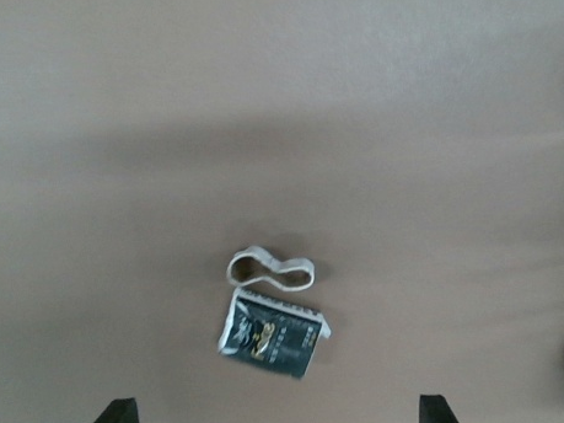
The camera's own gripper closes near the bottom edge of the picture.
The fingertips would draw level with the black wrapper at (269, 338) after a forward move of 0.209m.
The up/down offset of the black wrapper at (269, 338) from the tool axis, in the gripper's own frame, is 0.049m down.
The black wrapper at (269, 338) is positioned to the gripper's left.
